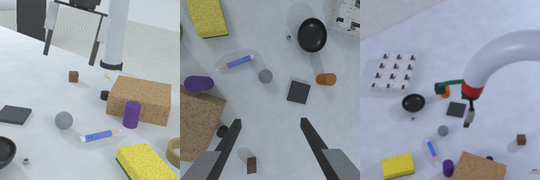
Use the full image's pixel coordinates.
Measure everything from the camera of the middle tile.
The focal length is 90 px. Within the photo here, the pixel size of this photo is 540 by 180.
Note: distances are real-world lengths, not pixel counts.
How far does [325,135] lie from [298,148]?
4.88 inches

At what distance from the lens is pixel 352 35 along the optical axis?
30.9cm

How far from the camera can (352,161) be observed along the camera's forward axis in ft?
1.351

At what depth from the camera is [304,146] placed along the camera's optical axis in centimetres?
34.8

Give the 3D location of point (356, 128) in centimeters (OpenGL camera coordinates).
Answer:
(37.6, -17.1, -39.0)

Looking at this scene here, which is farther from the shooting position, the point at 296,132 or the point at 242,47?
the point at 296,132

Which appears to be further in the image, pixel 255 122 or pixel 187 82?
pixel 255 122

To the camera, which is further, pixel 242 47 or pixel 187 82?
pixel 242 47

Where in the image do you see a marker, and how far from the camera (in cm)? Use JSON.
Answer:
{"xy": [237, 62], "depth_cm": 25.0}

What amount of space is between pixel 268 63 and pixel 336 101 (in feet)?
0.991

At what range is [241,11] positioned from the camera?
0.249 m

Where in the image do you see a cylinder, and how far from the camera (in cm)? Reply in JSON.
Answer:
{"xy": [198, 83], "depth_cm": 20.0}

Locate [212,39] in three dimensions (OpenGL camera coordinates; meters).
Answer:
(-0.157, 0.139, -0.244)

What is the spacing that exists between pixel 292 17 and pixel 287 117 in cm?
32.8

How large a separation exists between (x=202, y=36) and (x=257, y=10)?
167 mm

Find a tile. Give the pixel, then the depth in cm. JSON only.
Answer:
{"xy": [298, 92], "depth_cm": 30.5}

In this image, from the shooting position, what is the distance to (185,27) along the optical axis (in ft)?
0.753

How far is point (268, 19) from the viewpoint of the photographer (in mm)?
266

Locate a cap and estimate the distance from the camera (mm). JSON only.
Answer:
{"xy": [222, 131], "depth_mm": 260}

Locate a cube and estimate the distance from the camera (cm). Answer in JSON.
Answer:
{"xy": [251, 165], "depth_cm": 28.2}

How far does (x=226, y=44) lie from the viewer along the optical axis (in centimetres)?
25.2

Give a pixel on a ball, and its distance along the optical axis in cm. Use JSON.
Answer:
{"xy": [265, 76], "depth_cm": 24.3}

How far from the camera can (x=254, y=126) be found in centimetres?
29.9
